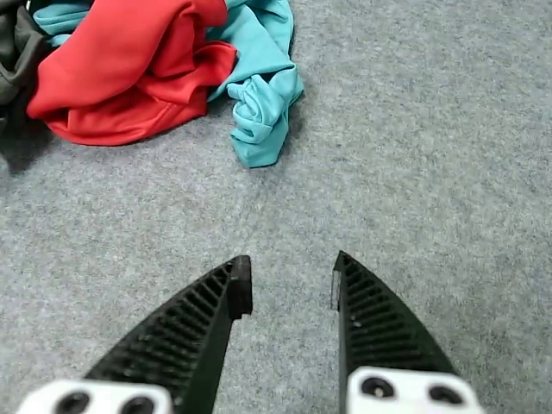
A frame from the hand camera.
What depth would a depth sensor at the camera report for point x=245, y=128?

30 cm

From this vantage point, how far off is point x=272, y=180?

32 cm

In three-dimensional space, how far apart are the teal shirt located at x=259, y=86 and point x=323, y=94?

7 cm

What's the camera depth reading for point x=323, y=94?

35 cm

